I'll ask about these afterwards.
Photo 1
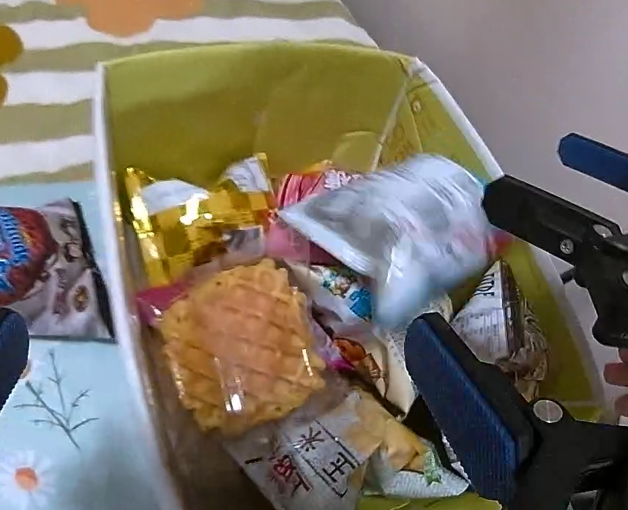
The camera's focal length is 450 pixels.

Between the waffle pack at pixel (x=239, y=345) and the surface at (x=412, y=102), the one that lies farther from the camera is the surface at (x=412, y=102).
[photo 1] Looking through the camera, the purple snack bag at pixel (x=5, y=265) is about 21 cm away.
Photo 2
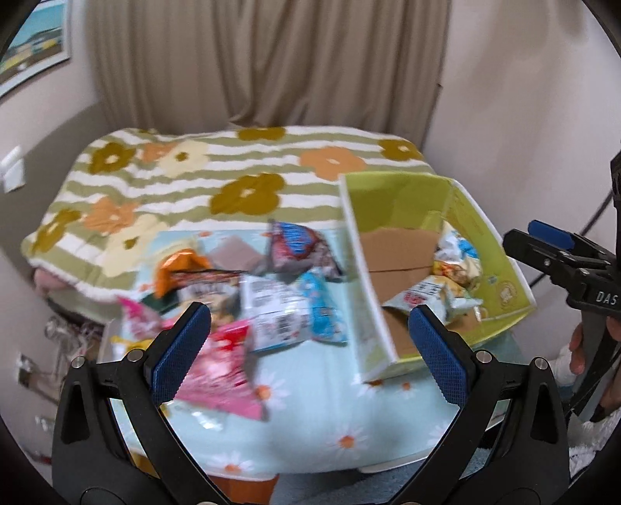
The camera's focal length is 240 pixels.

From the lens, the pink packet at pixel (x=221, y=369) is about 23 cm away.
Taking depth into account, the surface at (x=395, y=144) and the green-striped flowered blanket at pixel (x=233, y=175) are 87 cm apart.
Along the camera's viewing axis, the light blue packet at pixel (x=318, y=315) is 31 cm out.
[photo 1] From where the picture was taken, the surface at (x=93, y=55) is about 62 cm away.
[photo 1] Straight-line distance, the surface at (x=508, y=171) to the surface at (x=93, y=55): 79 cm.
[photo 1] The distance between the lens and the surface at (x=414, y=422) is 25 cm.
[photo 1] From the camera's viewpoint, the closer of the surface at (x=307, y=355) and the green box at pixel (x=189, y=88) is the surface at (x=307, y=355).
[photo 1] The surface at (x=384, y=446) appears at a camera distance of 23 cm.
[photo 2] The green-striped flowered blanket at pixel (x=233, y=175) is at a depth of 94 cm.
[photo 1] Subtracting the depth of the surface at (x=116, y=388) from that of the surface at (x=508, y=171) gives 55 cm.
